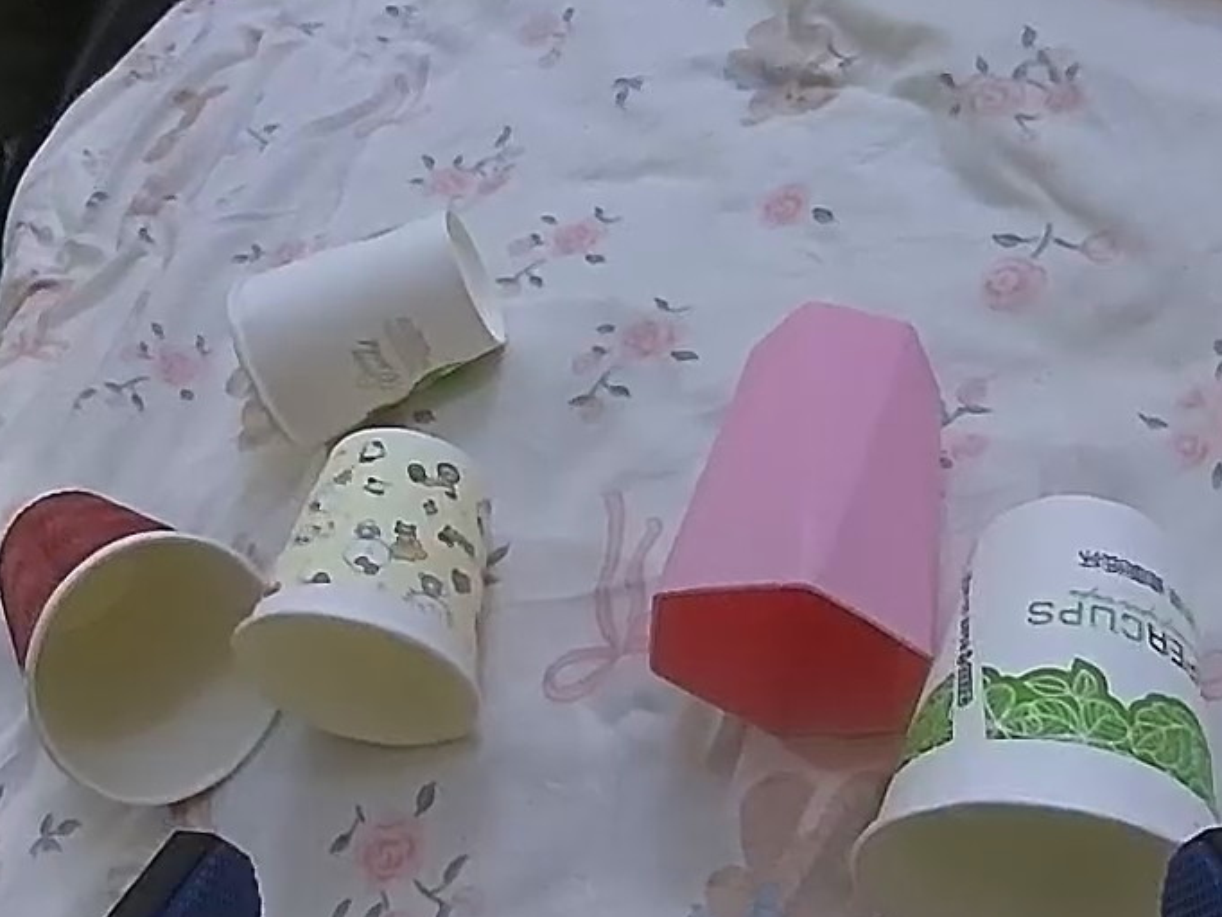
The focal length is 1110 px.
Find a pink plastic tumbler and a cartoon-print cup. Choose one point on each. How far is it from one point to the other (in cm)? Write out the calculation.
Pink plastic tumbler: at (810, 528), depth ≈ 23.4 cm
Cartoon-print cup: at (379, 602), depth ≈ 27.0 cm
Gap in the image plane ≈ 10.6 cm
Depth gap = 27.0 − 23.4 = 3.6 cm
Straight-line distance = √(gap in the image plane² + depth gap²) = √(10.6² + 3.6²) = 11.2 cm
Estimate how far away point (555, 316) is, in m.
0.390
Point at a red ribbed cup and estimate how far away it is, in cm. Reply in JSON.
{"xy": [126, 648], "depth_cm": 30.4}
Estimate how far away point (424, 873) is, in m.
0.289
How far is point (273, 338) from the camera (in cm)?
34.7
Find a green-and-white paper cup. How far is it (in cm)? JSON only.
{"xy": [1052, 752], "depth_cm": 17.8}
